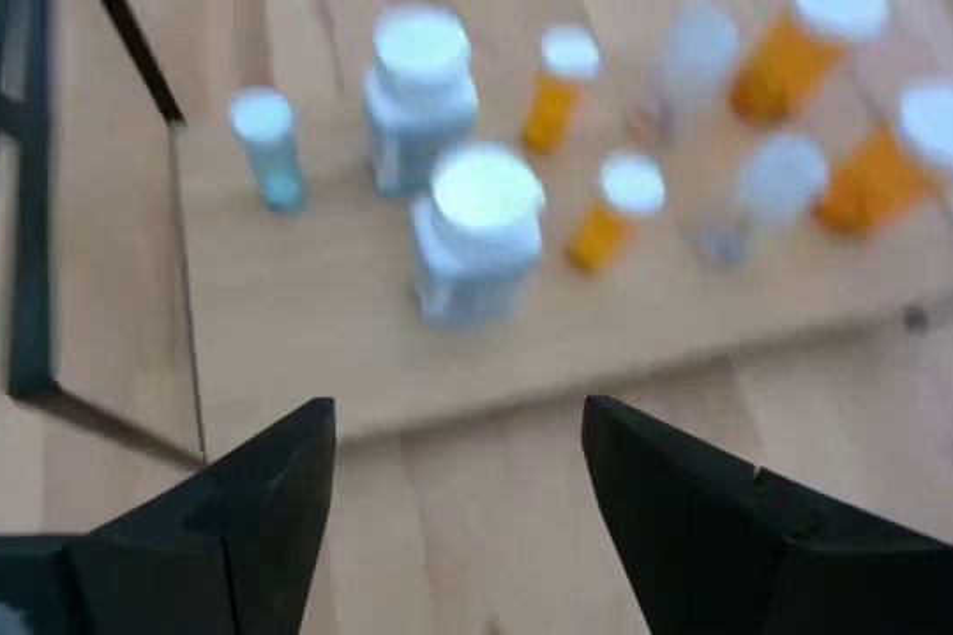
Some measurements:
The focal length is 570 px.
Question: If the wrist camera rolled 180 degrees about its lens axis, on which side of the white-capped white plastic bottle at pixel column 422, row 99 would the white cap at pixel column 570, row 53 appear, left or right?
Answer: left

Question: If a zoomed-in crop is centered on the small pale blue bottle at pixel column 262, row 115 and I want it on the white cap at pixel column 570, row 53 instead, which way do I slide the crop, right or left?
Answer: right

Question: If the small pale blue bottle at pixel column 262, row 115 and the white-capped white plastic bottle at pixel column 422, row 99 were accidentally swapped, on which side of the small pale blue bottle at pixel column 262, row 115 would the white-capped white plastic bottle at pixel column 422, row 99 then be, left or right?
Answer: left

